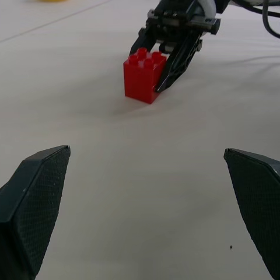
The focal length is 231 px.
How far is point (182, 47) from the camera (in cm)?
24.0
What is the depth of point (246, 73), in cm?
30.0
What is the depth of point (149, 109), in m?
0.234
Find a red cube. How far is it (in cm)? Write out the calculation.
Position in the image: (143, 75)
Edges: (135, 99), (147, 51)
Span in the image = √((147 − 135)² + (99 − 51)²) = 49 px
Physical span ≈ 5.0 cm
Distance = focal length × physical span ÷ span in the image = 231 × 5.0 ÷ 49 = 23.6 cm
